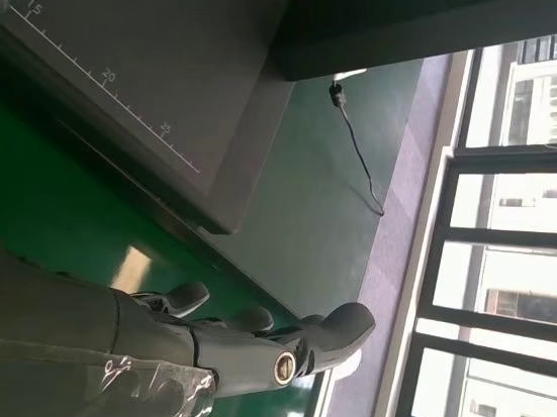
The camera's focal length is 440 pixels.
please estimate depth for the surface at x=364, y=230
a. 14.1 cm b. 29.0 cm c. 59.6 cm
c
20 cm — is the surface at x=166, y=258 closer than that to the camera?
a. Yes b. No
b
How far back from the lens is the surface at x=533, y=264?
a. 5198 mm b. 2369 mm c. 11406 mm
b
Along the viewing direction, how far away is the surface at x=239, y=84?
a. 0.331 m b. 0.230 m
a
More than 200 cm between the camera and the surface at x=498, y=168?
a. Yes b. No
a
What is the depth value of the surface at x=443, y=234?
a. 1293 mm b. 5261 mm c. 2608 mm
c
